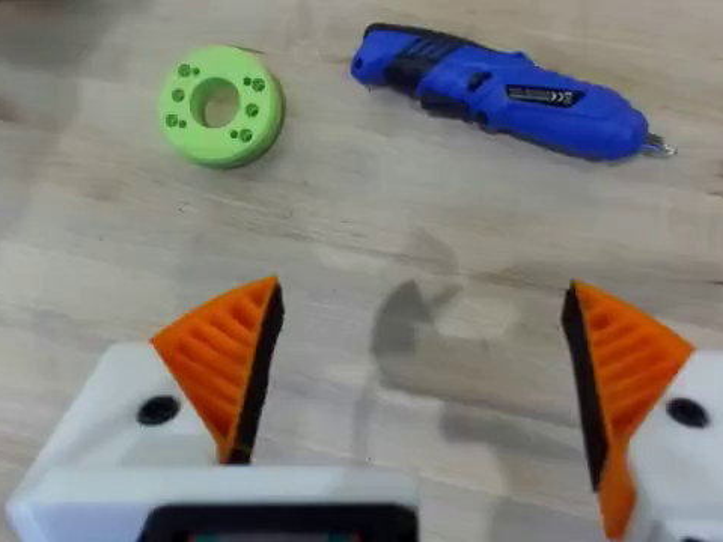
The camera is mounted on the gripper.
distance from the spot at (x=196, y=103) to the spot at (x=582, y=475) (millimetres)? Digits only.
386
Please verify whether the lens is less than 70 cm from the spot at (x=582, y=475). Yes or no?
Yes.
